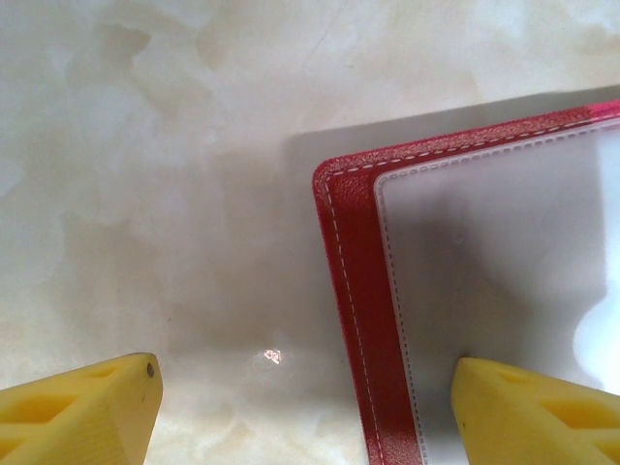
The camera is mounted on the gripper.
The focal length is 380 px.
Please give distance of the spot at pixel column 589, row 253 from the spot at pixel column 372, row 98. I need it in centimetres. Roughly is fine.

~6 centimetres

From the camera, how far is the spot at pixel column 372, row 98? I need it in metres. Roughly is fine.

~0.09 metres

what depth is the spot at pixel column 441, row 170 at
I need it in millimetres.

~85 millimetres

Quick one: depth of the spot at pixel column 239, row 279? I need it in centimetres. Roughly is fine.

~10 centimetres

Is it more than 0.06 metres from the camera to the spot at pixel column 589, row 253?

Yep

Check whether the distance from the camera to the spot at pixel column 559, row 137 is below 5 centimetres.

Nope

